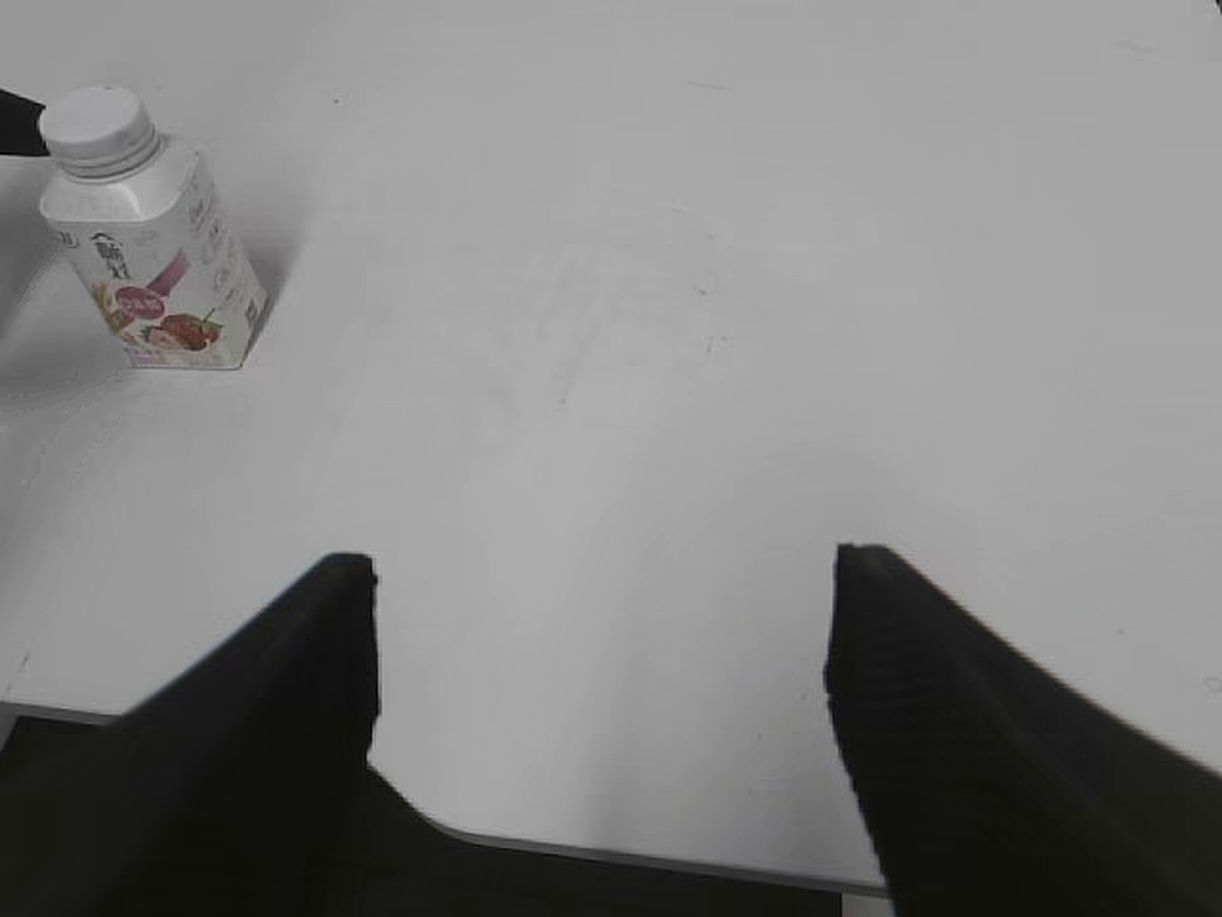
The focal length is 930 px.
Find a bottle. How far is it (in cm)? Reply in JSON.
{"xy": [153, 241], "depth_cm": 38.4}
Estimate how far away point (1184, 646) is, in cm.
35.1
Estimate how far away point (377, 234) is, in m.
0.50
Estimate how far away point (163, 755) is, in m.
0.07
